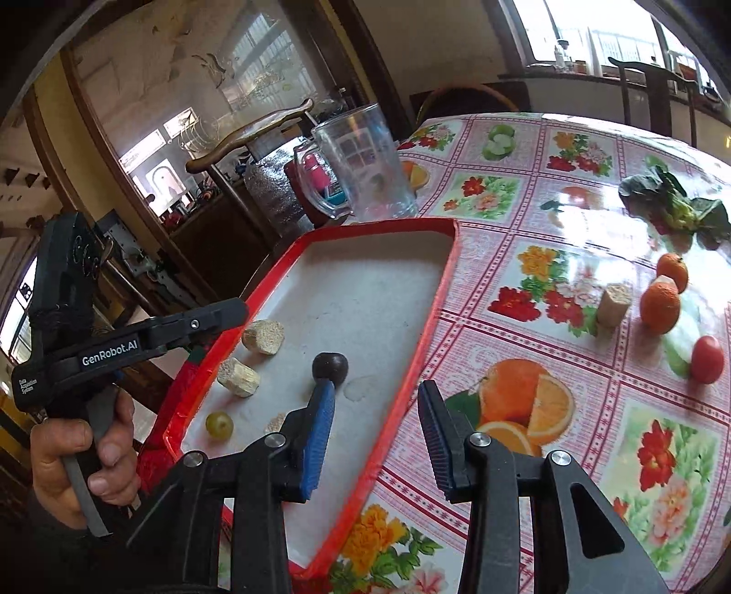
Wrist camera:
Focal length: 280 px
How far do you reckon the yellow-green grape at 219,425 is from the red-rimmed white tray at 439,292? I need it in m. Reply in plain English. The Euclidean distance from the yellow-green grape at 219,425 to the red-rimmed white tray at 439,292 measures 0.205 m.
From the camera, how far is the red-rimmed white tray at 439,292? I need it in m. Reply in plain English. The range from the camera to the red-rimmed white tray at 439,292 is 0.192 m.
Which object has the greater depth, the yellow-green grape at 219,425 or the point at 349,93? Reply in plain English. As for the yellow-green grape at 219,425 and the point at 349,93, the farther away is the point at 349,93.
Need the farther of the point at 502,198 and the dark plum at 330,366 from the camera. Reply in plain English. Of the point at 502,198 and the dark plum at 330,366, the more distant from the viewpoint is the point at 502,198.
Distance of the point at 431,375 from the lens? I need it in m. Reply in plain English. From the lens, the point at 431,375 is about 0.186 m away.
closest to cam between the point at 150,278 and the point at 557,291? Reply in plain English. The nearer to the camera, of the point at 150,278 and the point at 557,291, is the point at 557,291.
